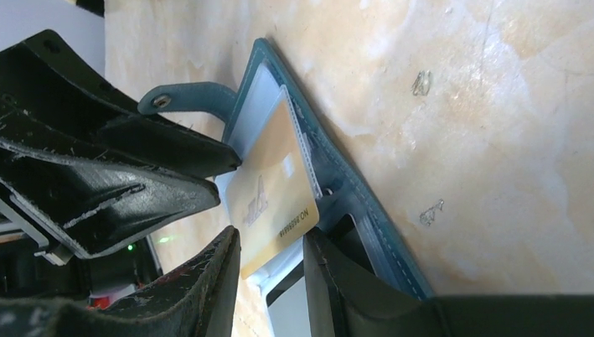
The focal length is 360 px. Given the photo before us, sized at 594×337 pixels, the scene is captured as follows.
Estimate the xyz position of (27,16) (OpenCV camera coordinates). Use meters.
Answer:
(-0.367, -0.207, 0.480)

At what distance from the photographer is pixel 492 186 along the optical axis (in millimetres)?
94

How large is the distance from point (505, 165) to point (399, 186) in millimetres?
34

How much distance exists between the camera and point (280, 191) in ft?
0.51

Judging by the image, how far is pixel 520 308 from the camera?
3.4 centimetres

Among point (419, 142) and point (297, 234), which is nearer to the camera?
point (419, 142)

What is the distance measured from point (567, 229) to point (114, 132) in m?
0.19

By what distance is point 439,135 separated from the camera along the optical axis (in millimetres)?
105

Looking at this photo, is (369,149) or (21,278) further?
(21,278)

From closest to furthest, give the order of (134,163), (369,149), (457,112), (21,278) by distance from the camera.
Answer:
(457,112) < (369,149) < (134,163) < (21,278)

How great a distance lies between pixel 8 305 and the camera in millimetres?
32

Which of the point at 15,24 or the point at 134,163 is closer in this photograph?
the point at 134,163

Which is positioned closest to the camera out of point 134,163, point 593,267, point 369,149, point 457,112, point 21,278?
point 593,267

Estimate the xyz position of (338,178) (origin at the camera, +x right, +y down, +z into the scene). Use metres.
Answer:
(0.015, 0.004, 0.136)

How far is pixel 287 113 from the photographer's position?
147 mm

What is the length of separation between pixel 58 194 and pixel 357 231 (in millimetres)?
145

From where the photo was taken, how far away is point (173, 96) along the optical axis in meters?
0.18

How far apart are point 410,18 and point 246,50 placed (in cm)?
10.0

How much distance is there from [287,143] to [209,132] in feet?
0.36

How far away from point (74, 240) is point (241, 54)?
12.7 cm

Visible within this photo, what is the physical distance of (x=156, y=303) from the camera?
0.07 metres

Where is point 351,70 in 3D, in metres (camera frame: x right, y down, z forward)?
(0.019, -0.034, 0.130)

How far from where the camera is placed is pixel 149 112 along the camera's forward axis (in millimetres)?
186
